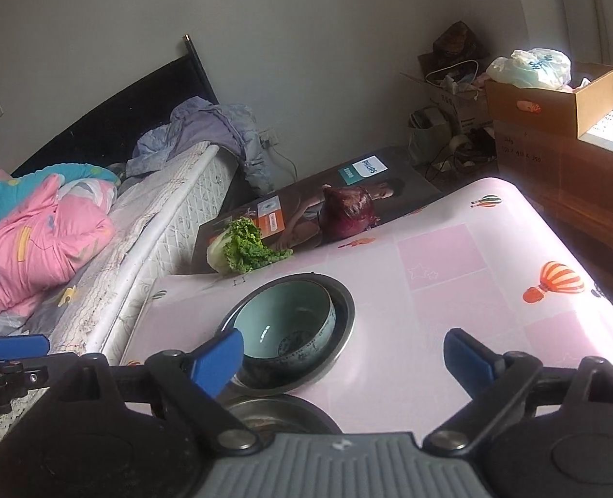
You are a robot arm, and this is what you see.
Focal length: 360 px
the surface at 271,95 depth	167.0 cm
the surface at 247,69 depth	160.3 cm
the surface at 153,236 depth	88.3 cm
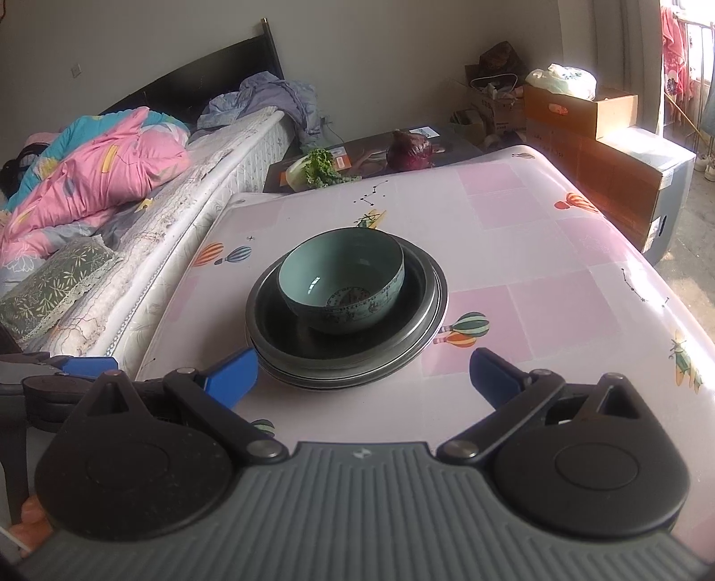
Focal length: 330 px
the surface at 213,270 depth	47.4 cm
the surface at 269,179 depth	85.1 cm
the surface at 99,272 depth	45.0 cm
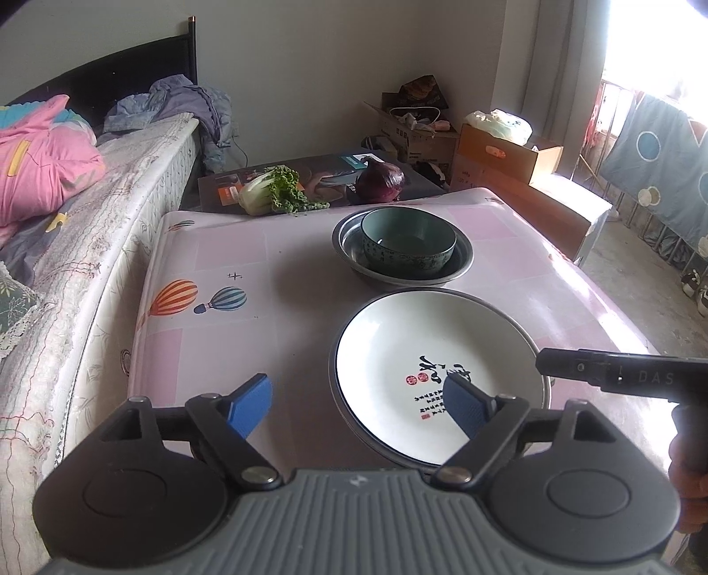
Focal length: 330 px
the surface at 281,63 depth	135.5 cm
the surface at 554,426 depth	7.7 cm
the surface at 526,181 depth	91.3 cm
